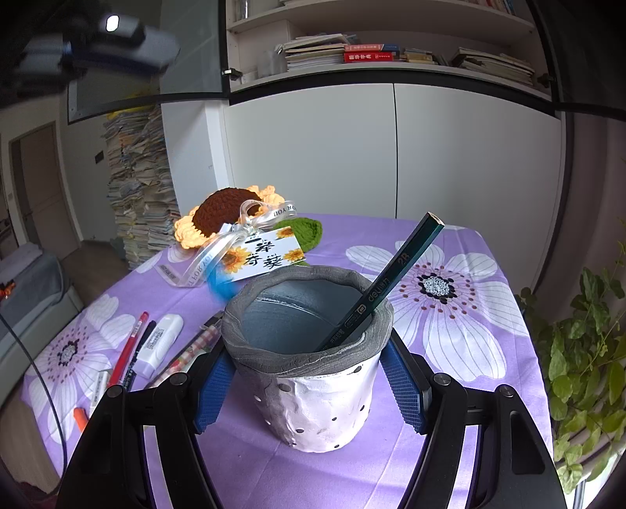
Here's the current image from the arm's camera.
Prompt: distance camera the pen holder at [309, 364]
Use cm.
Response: 7.5 cm from the camera.

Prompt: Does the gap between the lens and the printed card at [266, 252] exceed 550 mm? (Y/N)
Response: N

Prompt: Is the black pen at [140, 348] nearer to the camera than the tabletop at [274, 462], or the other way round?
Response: Closer: the tabletop

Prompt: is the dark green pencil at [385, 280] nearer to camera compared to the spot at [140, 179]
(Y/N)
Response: Y

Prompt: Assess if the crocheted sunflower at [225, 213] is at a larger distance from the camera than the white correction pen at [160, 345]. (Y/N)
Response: Y

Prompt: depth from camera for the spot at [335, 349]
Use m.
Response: I'd say 0.079 m.

